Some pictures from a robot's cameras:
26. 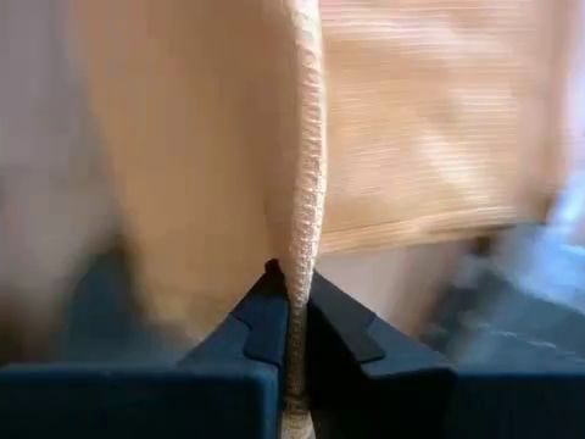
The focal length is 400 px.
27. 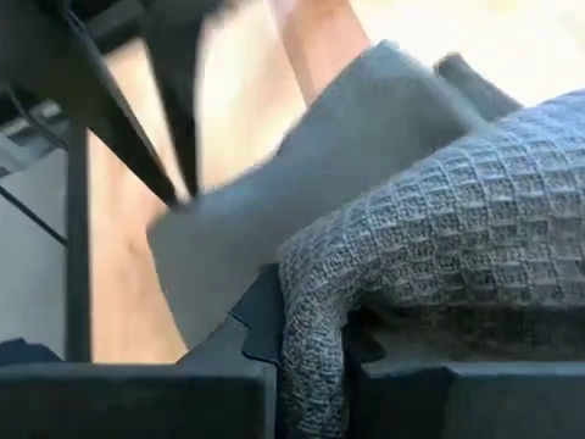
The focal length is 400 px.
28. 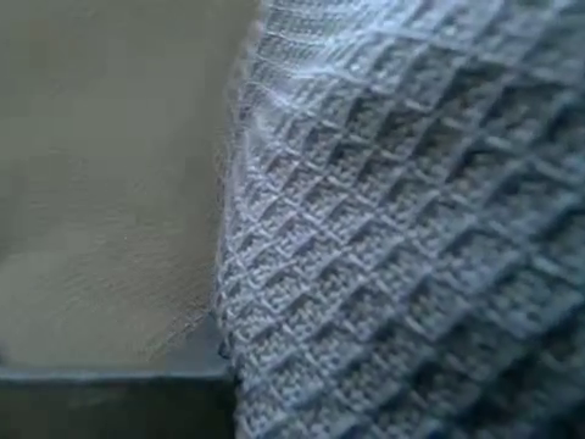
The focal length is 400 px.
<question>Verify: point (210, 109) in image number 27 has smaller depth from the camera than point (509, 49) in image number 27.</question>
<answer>no</answer>
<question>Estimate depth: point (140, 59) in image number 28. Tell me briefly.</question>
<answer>The camera is 17.5 centimeters from point (140, 59) in image number 28.</answer>
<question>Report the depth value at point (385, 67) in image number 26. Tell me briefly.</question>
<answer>Looks like 19.7 centimeters.</answer>
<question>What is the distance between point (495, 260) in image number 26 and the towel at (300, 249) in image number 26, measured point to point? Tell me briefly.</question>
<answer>20.5 centimeters</answer>
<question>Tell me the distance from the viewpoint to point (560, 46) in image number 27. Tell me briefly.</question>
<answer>I'd say 18.8 centimeters.</answer>
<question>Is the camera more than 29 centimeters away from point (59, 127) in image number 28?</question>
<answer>no</answer>
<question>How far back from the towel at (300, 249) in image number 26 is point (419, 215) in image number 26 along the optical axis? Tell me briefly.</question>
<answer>13.7 centimeters, approximately.</answer>
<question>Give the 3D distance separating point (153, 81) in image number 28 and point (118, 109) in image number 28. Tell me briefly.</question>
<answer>The distance is about 2.0 centimeters.</answer>
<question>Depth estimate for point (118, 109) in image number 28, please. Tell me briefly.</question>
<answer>The depth is 17.6 centimeters.</answer>
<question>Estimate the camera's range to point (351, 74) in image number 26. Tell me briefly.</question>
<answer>Close to 19.2 centimeters.</answer>
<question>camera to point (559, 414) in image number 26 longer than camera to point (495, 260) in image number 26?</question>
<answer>no</answer>
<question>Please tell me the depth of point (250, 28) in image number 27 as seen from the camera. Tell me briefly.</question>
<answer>Close to 26.0 centimeters.</answer>
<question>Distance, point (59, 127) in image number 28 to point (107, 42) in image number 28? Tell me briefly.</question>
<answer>~4.4 centimeters</answer>
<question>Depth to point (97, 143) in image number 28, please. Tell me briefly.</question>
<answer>Looks like 17.4 centimeters.</answer>
